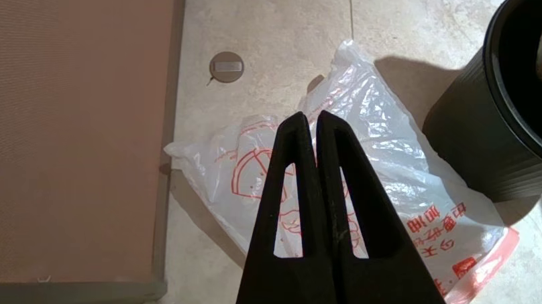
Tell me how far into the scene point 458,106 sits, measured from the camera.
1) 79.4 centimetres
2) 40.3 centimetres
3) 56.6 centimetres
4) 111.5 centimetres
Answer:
3) 56.6 centimetres
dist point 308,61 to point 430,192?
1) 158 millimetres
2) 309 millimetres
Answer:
2) 309 millimetres
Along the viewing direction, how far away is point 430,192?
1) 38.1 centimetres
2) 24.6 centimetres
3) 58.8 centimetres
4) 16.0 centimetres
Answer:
3) 58.8 centimetres
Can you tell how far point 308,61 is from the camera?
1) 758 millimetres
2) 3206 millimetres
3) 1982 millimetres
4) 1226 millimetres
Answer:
1) 758 millimetres
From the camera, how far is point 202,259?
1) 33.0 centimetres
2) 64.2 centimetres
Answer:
2) 64.2 centimetres
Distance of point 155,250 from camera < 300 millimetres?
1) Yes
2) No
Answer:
2) No
